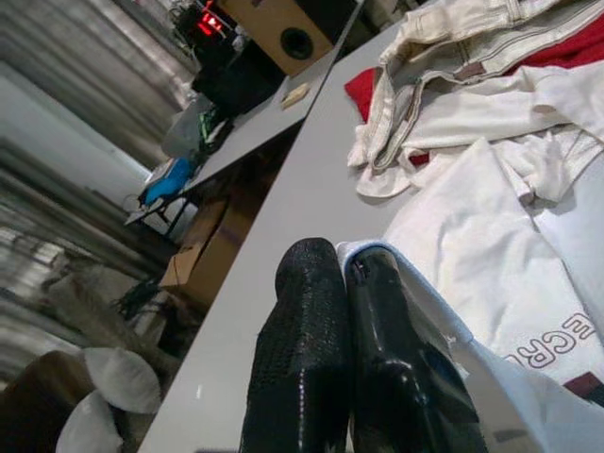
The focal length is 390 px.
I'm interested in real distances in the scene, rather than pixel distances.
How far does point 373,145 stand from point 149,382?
1.075 meters

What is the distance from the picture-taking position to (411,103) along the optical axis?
527mm

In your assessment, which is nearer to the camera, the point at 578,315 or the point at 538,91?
the point at 578,315

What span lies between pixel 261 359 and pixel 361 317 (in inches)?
0.72

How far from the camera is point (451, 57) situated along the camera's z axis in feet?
1.690

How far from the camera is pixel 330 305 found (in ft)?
0.226

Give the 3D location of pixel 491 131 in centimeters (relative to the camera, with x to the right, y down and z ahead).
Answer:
(20.8, -10.9, 42.6)

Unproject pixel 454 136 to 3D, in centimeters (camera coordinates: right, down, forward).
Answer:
(18.2, -11.3, 46.7)

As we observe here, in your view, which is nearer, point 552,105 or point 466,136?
point 552,105

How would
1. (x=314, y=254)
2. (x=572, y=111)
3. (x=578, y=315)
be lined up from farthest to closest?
(x=572, y=111), (x=578, y=315), (x=314, y=254)

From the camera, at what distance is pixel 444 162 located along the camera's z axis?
475 millimetres

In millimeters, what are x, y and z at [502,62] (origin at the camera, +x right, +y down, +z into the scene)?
(243, -206, 469)

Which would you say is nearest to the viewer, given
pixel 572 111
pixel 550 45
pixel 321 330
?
pixel 321 330

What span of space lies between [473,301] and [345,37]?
1.041 metres

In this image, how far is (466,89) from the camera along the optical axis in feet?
1.579

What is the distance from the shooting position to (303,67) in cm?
122.1

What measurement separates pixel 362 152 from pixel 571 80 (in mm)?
287

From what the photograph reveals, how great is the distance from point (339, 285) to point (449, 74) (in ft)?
1.676

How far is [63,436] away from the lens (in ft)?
3.910

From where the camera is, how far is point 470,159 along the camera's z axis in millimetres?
429

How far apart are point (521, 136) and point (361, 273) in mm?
409

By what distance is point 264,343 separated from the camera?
67 mm

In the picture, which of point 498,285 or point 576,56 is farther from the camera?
point 576,56
